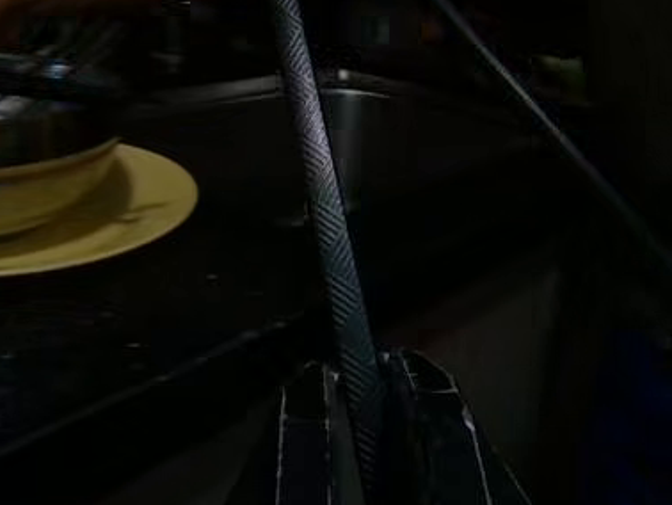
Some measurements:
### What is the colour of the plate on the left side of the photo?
Yellow

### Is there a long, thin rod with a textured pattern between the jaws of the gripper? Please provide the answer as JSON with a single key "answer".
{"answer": "yes"}

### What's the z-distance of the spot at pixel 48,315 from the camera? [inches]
12 in.

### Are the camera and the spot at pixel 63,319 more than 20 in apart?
Nope.

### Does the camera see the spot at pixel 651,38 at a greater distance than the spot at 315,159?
Yep.

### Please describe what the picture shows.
The picture shows a dimly lit scene in which a dark gripper holds a long, patterned rod in front of a dark surface, with a yellow plate and a bowl-like object on the left.

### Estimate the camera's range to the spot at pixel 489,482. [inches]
3 in.

